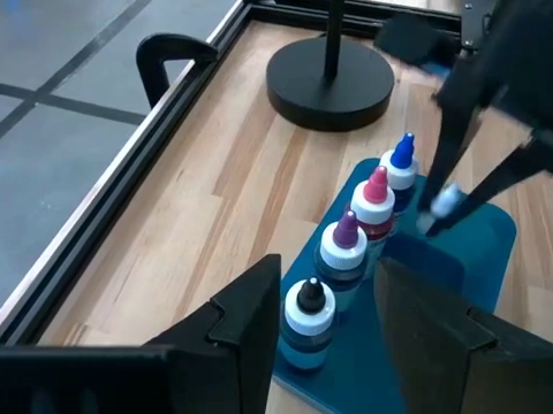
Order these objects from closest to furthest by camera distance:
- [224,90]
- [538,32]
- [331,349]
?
1. [538,32]
2. [331,349]
3. [224,90]

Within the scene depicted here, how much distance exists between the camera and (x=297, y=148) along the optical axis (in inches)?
15.80

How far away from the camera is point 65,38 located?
219.1cm

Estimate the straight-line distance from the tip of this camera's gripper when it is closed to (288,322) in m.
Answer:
0.107

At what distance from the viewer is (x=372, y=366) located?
267mm

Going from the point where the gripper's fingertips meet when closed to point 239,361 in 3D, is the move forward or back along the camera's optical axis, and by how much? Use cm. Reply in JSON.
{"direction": "back", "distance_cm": 5.3}

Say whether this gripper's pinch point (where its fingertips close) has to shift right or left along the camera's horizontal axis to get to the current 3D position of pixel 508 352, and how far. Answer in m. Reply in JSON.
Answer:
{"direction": "right", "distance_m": 0.019}

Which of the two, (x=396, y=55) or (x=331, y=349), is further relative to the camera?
(x=331, y=349)

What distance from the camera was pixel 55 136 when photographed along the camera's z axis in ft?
5.582

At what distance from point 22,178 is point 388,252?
1661 millimetres

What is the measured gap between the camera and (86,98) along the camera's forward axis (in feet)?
6.102

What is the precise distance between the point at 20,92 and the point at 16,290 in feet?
6.567

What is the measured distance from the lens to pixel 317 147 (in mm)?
402

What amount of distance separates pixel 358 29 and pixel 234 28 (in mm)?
176

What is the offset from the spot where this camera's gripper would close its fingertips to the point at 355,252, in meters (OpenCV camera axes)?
(0.030, 0.007, 0.111)

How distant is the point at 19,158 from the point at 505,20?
1879 millimetres

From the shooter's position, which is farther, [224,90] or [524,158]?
[224,90]

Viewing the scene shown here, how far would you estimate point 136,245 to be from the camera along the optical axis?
33.3cm

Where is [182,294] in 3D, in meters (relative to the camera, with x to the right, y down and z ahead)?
(-0.075, 0.071, 0.305)

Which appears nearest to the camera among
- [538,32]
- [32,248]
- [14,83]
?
[538,32]

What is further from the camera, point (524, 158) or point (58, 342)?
point (58, 342)

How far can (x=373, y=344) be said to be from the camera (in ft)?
0.905

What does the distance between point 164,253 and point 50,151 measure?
159.6cm

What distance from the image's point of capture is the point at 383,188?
232mm

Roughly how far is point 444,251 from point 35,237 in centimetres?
146.4

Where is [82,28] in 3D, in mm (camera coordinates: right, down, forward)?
(-1132, -1049, 2253)

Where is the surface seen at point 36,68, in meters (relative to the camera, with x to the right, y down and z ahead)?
(-1.244, -0.721, 2.012)
